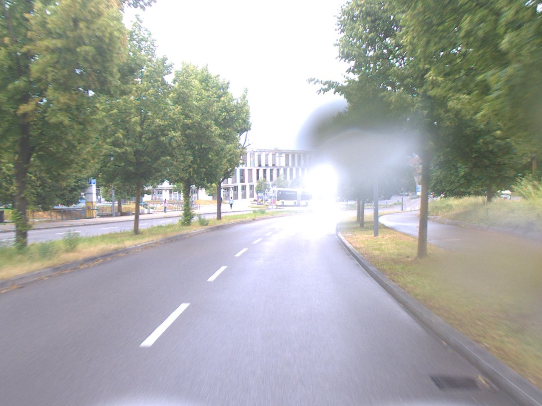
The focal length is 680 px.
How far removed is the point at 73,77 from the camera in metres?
14.1

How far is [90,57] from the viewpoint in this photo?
1322 cm

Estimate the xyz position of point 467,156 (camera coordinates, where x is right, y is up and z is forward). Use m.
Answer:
(4.15, 0.92, 14.20)

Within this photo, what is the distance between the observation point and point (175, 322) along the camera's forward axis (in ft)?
27.6

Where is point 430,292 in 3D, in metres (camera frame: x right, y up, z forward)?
(2.47, -1.32, 10.41)

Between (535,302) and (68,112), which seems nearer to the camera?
(535,302)

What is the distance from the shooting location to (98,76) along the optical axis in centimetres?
1438

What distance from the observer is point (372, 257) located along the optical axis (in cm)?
1709

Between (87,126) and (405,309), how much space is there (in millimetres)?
10966

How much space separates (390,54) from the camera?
14953 mm

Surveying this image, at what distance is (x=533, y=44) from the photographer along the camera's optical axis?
6526 mm

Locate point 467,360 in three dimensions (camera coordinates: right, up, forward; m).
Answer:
(1.91, -1.46, 6.55)

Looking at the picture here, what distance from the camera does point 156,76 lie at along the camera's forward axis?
2500 cm

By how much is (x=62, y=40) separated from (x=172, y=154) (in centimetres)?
1212

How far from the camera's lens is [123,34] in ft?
46.0

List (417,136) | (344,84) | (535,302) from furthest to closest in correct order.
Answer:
(344,84) > (417,136) > (535,302)

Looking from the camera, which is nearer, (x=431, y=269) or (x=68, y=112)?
(x=431, y=269)

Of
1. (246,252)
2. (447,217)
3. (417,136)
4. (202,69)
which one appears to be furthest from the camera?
(447,217)

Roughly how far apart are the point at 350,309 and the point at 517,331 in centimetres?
277

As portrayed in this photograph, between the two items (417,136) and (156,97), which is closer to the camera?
(417,136)

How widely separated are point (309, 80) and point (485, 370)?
11.0 meters

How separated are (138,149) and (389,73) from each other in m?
12.8

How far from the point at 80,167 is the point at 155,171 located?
11.4m
